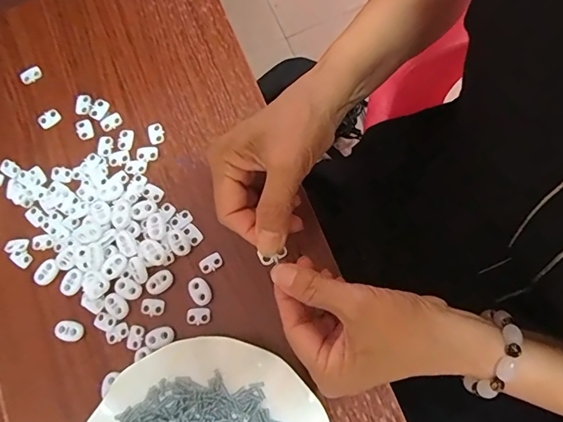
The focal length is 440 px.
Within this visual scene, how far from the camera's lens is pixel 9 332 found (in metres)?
0.383

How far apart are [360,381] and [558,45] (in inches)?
12.44

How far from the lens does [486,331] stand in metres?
0.250

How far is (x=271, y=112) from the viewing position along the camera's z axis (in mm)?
295

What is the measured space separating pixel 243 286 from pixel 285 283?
0.090 metres

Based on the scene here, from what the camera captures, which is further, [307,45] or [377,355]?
[307,45]

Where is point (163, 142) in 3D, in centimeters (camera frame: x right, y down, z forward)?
(-10.4, -6.0, 40.1)

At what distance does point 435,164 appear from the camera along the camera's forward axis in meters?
0.407

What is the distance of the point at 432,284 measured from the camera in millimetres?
377

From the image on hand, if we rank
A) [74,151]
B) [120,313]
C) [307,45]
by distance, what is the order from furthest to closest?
1. [307,45]
2. [74,151]
3. [120,313]

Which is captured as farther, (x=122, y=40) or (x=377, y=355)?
(x=122, y=40)

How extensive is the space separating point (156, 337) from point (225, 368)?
6.3cm

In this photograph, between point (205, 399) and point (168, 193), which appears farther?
point (168, 193)

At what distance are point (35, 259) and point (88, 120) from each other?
129mm

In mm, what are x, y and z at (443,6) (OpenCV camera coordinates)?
(133, -168, 356)

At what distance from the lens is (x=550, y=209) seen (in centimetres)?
35.0

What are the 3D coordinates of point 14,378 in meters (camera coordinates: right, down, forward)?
(-0.215, 0.136, 0.375)

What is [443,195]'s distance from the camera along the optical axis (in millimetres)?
400

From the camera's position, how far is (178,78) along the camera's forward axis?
414 millimetres

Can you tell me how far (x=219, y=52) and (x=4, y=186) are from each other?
0.226 metres

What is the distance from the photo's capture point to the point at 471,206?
387mm

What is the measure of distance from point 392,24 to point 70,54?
30.2 centimetres

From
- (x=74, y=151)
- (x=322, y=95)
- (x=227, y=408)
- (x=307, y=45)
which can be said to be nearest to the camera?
(x=322, y=95)
